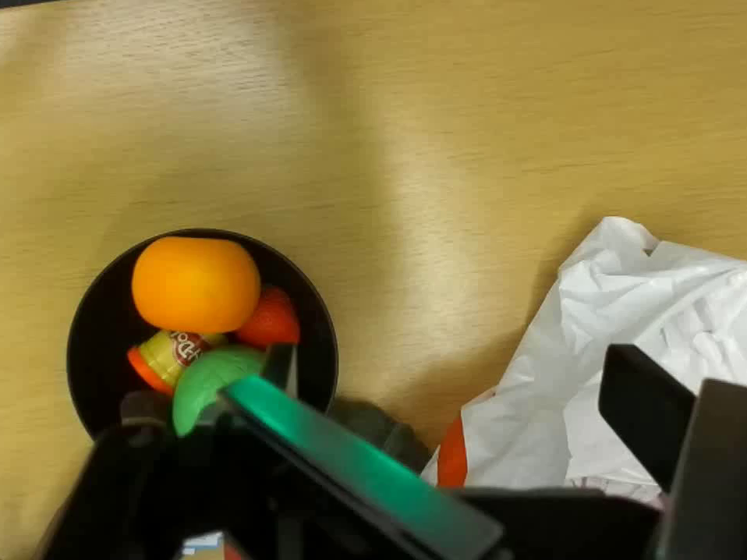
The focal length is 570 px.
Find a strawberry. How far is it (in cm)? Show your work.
Pixel: (270, 318)
Edge pixels: (259, 347), (291, 303)
Span in the image = √((291 - 259)² + (347 - 303)²) = 54 px
Actual span ≈ 3.8 cm
Distance = focal length × actual span / span in the image = 570 × 3.8 / 54 = 40.1 cm
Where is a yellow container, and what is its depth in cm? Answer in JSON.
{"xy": [172, 352], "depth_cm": 38.3}
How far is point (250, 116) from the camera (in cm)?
41.7
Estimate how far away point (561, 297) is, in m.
0.393
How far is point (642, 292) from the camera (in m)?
0.367
